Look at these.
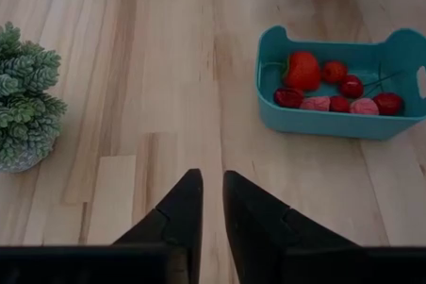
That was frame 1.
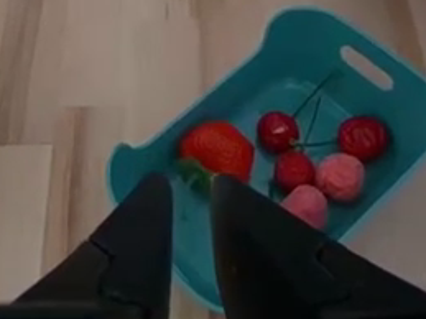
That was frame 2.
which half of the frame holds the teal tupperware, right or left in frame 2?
right
